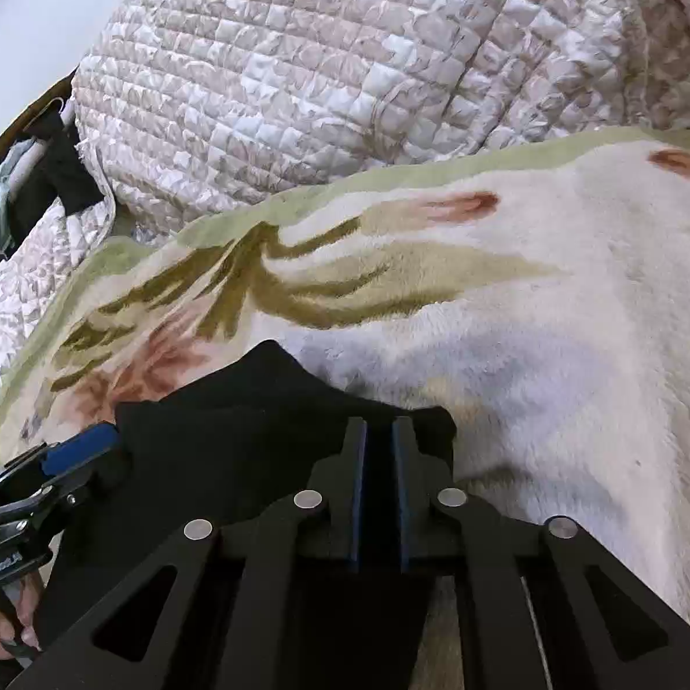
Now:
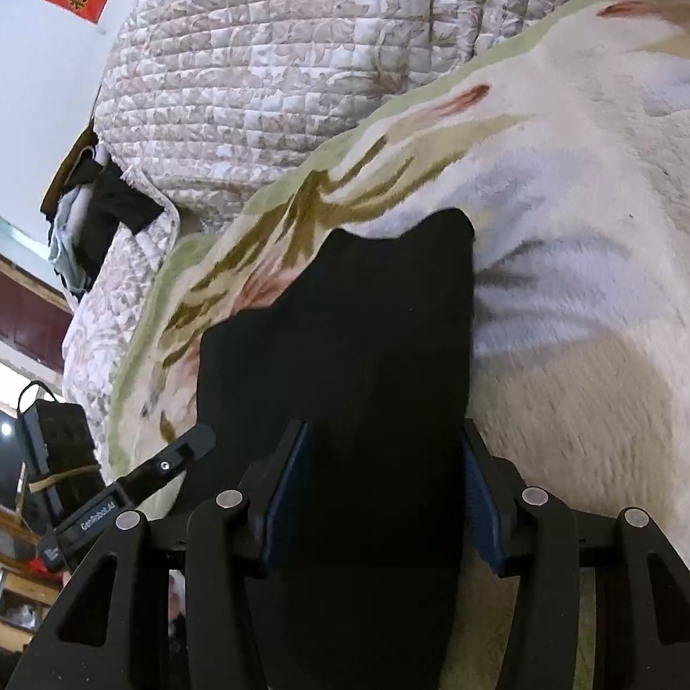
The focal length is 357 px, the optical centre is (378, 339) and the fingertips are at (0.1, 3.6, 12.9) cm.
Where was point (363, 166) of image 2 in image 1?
[321, 245]
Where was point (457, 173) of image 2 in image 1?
[439, 321]
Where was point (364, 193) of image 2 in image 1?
[313, 284]
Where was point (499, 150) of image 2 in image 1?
[503, 311]
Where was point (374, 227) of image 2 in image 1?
[313, 342]
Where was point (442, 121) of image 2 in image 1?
[434, 228]
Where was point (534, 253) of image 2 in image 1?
[517, 489]
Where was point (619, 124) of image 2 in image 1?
[654, 326]
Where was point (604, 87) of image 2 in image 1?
[647, 267]
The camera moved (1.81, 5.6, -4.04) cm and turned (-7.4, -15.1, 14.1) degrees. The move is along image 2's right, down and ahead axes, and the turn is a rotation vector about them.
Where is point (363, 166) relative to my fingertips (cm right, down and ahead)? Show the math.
Match in image 1: (321, 245)
Lens distortion: too large to triangulate
Depth ≈ 29.3 cm
Right of the camera ≈ -1.3 cm
Down from the camera ≈ -15.6 cm
From the fingertips = (right, down, depth) − fingertips = (-1.3, -15.6, 29.3) − (0.1, 3.6, 12.9) = (-1.4, -19.2, 16.4) cm
Between the fingers? no
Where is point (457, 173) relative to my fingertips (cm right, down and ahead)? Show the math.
Match in image 1: (439, 321)
Lens distortion: too large to triangulate
Depth ≈ 19.0 cm
Right of the camera ≈ 4.6 cm
Down from the camera ≈ -9.8 cm
From the fingertips = (right, down, depth) − fingertips = (4.6, -9.8, 19.0) − (0.1, 3.6, 12.9) = (4.5, -13.4, 6.1) cm
Between the fingers? no
